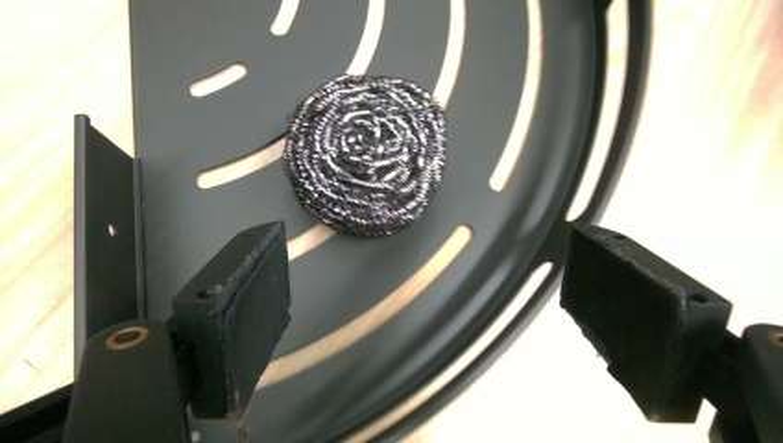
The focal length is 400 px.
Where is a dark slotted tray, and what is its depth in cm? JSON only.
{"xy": [543, 83], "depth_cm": 19.4}
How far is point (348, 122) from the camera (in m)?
0.134
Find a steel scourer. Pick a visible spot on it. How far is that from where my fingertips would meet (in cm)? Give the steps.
Where the fingertips would meet: pixel (425, 248), depth ≈ 11.4 cm
Steel scourer: pixel (366, 155), depth ≈ 13.0 cm
Forward = object depth - fingertip depth = 13.0 - 11.4 = 1.6 cm
Right of the fingertips ≈ -1.8 cm
Down from the fingertips ≈ -2.9 cm
Total distance = √(forward² + right² + down²) = √(1.6² + (-1.8)² + (-2.9)²) = 3.8 cm
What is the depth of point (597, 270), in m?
0.087
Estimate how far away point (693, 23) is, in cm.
21.7
